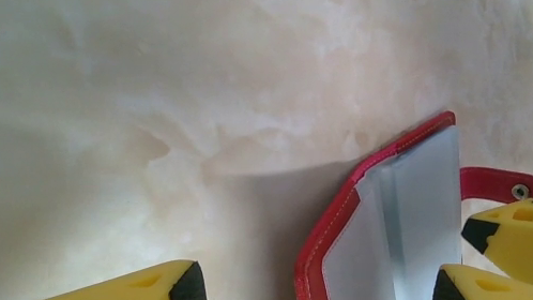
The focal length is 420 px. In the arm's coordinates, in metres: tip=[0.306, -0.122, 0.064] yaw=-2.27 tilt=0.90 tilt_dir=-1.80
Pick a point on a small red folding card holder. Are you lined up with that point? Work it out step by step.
Small red folding card holder: pixel (372, 254)
Going straight down, the gripper lands at: (193, 231)
Gap right in the image ≈ 0.077 m
Gap up in the image ≈ -0.026 m
Image right, in the arm's axes = (cos(yaw), sin(yaw)) = (cos(-2.27), sin(-2.27)) = (-0.644, -0.765)
Image up, in the arm's axes = (-sin(yaw), cos(yaw)) = (0.765, -0.644)
Move = gap right × image right + gap up × image up = 0.077 × (-0.644, -0.765) + (-0.026) × (0.765, -0.644) = (-0.069, -0.042) m
New position = tip + move = (0.306, -0.122) + (-0.069, -0.042) = (0.237, -0.164) m
Length of the move = √((-0.069)² + (-0.042)²) = 0.081 m
Lined up (within 0.02 m)? 0.081 ≥ 0.02, so no
